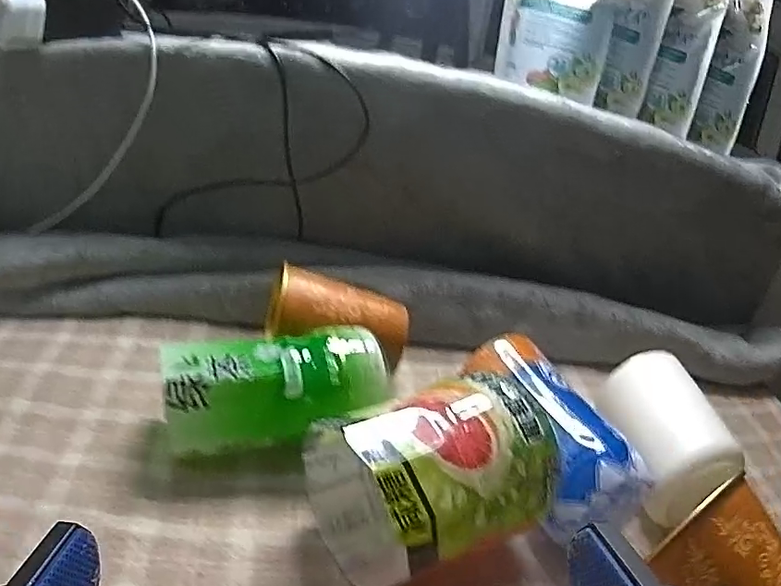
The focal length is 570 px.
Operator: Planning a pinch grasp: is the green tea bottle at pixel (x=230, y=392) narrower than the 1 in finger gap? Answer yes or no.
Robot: no
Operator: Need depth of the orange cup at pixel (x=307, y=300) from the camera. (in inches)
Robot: 13.0 in
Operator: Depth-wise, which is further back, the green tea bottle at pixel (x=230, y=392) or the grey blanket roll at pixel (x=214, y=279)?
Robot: the grey blanket roll
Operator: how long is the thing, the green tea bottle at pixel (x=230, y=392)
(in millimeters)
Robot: 111 mm
